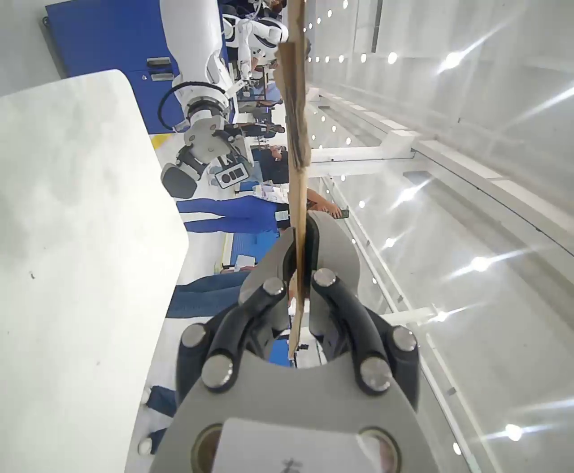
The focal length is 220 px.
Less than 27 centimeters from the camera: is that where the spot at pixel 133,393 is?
No.

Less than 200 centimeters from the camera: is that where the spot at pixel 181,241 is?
Yes.

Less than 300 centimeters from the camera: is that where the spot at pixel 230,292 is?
Yes.

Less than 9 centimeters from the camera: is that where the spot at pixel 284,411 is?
Yes.

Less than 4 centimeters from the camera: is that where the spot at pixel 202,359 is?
No.

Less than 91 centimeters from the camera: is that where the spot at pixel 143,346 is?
Yes.

